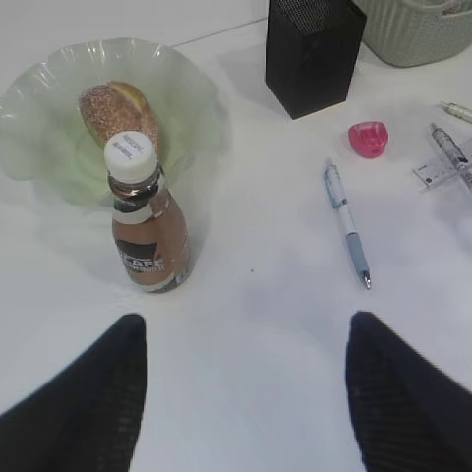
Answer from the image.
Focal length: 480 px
Q: If you compare how far the bottle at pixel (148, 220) and the wavy green plate at pixel (47, 145) are from the gripper's fingertips, which one is farther?
A: wavy green plate
Q: In the camera's frame, what displacement brings the pink sharpener at pixel (369, 137) to where the wavy green plate at pixel (47, 145) is? Give left/right, up/down and forward/back. [centimetres]
A: left: 33.4, then down: 1.0, then back: 1.0
